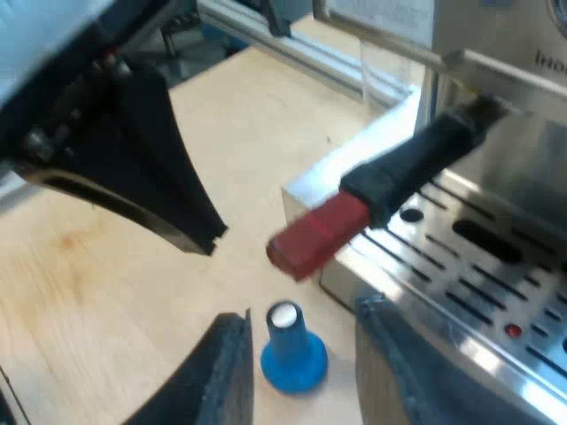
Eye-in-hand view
Would the blue tamper at (291, 349) go between two walls 3 cm apart? Reply YES or NO.
=> NO
How far away from the viewer does the table at (80, 292) sit? A rough figure will do.
=> 48 cm
Tell me the distance from the viewpoint to the drip tray at (477, 274). A rough figure will do.
=> 38 cm
